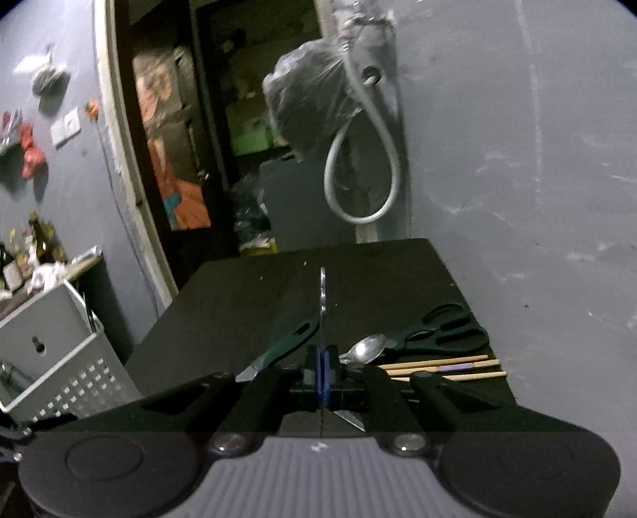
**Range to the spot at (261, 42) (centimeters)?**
roughly 167.2 cm

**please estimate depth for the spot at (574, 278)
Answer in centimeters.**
roughly 13.9 cm

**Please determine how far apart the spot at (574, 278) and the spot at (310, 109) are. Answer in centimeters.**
roughly 58.3 cm

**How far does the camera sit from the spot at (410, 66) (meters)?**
roughly 0.454 m

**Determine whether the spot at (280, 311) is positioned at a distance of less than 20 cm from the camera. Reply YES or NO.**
NO

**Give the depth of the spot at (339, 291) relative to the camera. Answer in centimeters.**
roughly 45.5 cm

